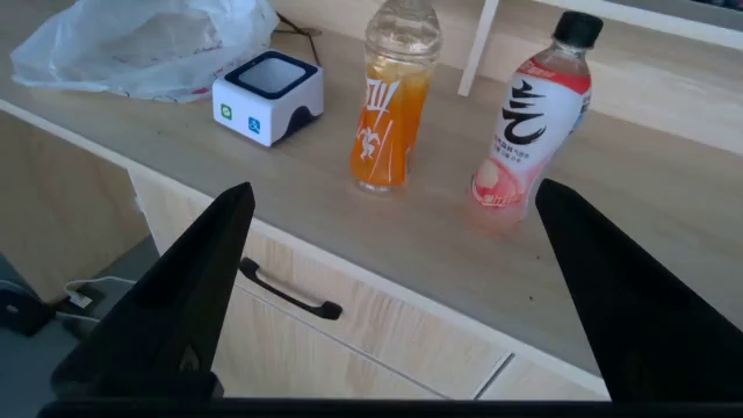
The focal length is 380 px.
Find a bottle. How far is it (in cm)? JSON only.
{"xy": [548, 99], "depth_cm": 29.2}
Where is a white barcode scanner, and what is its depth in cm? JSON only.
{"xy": [267, 96], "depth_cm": 43.6}
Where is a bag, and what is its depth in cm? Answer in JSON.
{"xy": [135, 48], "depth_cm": 63.3}
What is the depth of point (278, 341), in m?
0.54
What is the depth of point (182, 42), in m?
0.67
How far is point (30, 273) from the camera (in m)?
1.21
